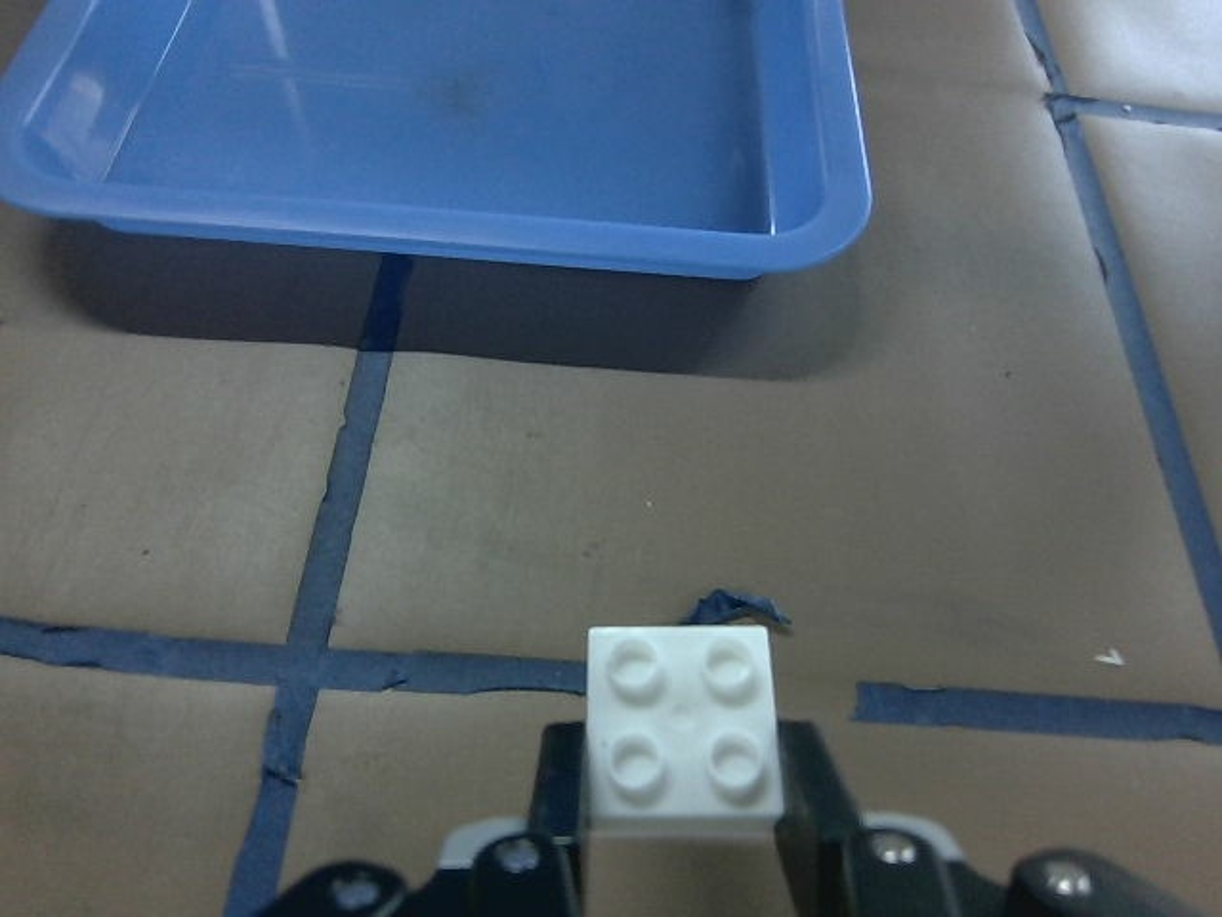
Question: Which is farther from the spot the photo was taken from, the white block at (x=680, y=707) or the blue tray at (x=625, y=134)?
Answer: the blue tray

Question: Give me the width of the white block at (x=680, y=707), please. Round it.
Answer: 3 cm

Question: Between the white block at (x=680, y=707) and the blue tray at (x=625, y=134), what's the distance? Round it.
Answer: 23 cm

